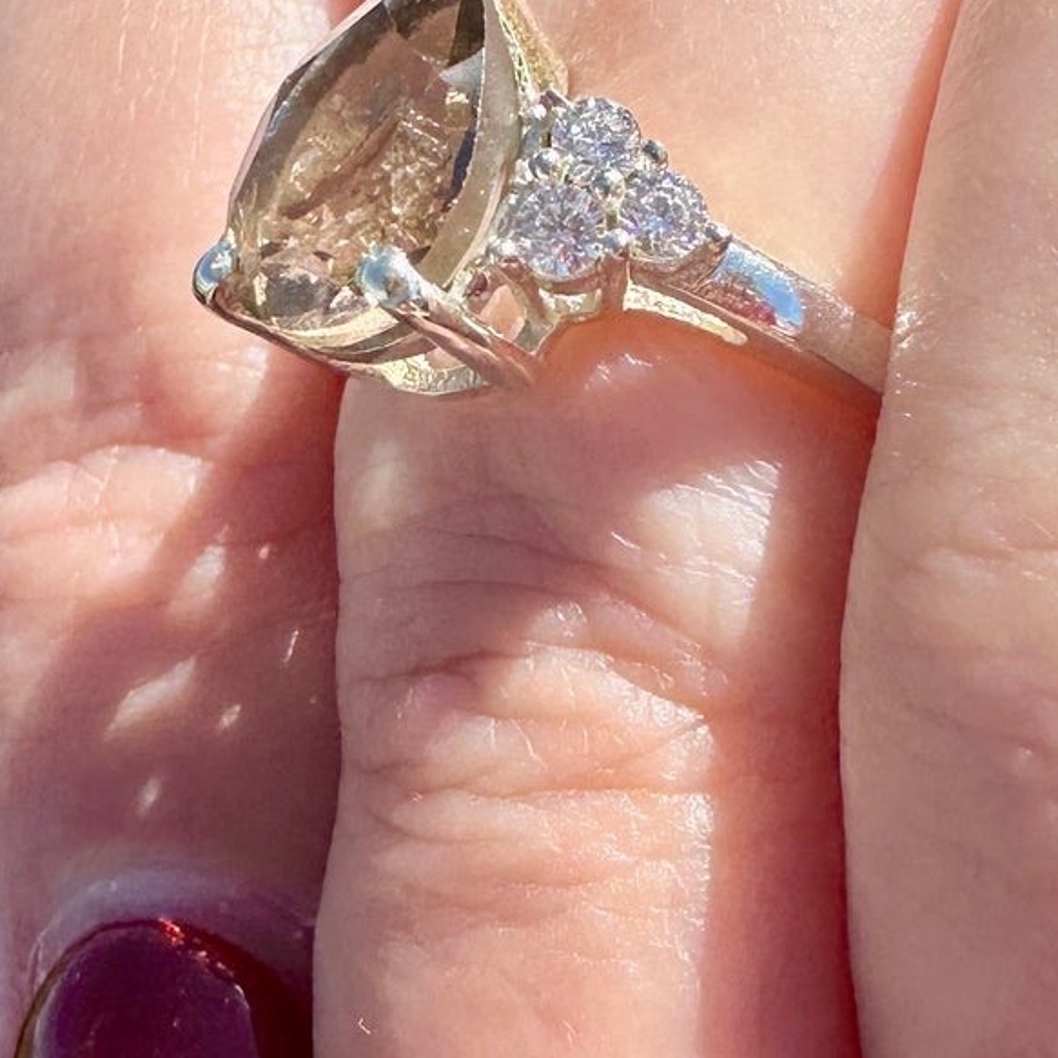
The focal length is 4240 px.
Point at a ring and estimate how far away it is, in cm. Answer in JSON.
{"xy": [483, 205], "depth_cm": 10.5}
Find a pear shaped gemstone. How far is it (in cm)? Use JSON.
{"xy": [378, 149], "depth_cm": 10.9}
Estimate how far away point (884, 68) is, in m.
0.108
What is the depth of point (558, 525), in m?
0.108
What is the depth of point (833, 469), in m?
0.107
